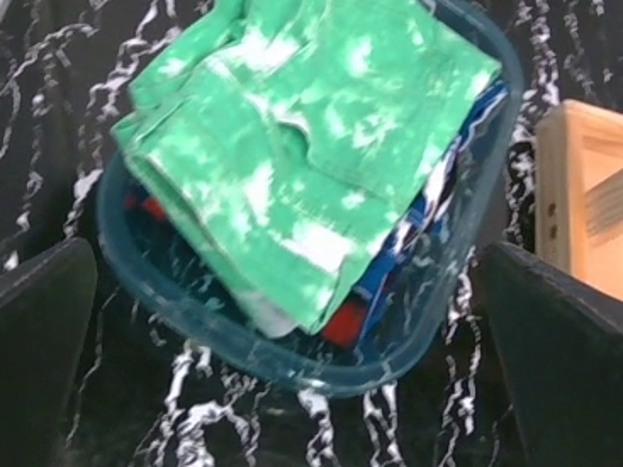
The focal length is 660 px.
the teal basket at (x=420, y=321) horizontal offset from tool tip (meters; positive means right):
+0.082
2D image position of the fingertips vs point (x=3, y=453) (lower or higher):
higher
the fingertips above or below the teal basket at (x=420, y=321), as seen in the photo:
above
